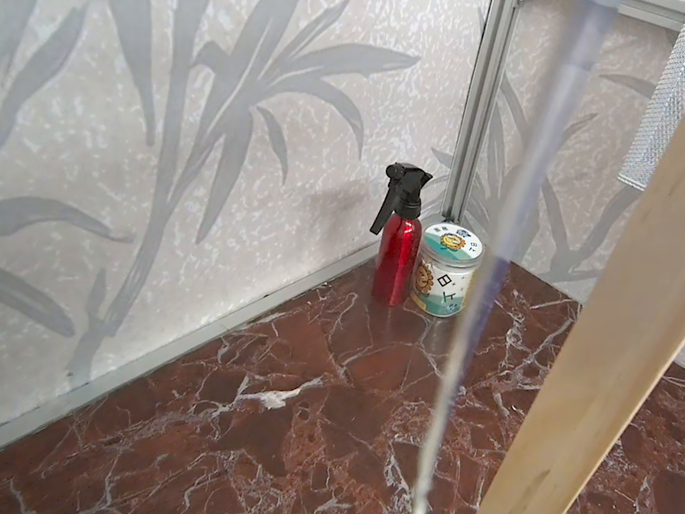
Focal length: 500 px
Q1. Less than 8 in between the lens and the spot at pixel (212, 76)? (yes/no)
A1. No

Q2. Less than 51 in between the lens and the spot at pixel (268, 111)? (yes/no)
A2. Yes

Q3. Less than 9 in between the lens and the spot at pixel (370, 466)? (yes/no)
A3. No

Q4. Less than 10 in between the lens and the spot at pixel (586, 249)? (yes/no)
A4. No

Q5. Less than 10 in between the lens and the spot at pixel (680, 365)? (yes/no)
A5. No

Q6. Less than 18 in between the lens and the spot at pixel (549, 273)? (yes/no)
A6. No

